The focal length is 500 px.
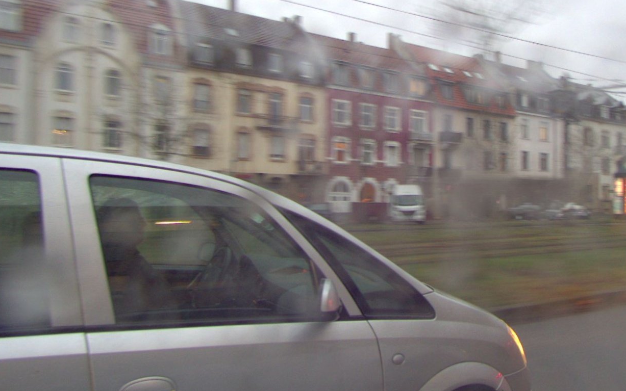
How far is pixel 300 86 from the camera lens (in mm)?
41723

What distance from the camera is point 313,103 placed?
139ft

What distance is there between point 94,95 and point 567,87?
29.4 m

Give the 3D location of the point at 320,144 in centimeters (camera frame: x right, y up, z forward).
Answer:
(74, 423, 4260)

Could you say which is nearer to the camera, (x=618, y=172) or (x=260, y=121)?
(x=260, y=121)

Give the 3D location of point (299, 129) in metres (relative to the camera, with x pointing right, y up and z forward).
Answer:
(-1.06, 5.23, 41.67)

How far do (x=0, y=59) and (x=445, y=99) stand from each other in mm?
36450

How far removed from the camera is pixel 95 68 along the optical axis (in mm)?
34530

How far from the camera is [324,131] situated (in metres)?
42.8

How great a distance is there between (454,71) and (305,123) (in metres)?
35.0

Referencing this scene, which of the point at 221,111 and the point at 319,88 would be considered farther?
the point at 319,88

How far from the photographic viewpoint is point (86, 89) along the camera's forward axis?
113 ft

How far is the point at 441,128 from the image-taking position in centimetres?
4832

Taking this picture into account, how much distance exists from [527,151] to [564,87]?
30.7 m

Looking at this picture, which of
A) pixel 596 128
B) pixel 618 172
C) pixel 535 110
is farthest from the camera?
pixel 596 128

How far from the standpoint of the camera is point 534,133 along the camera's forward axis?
184ft

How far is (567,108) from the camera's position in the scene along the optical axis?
88.2 ft

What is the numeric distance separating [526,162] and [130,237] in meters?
59.5

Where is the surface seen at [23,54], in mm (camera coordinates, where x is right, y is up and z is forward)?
(-17793, 8377, 32739)

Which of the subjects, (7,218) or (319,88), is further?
(319,88)

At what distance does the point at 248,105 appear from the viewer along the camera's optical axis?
39.3 meters

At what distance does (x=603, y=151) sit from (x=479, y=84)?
65726mm

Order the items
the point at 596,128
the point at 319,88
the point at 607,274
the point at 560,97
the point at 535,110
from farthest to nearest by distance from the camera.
the point at 596,128
the point at 535,110
the point at 319,88
the point at 560,97
the point at 607,274
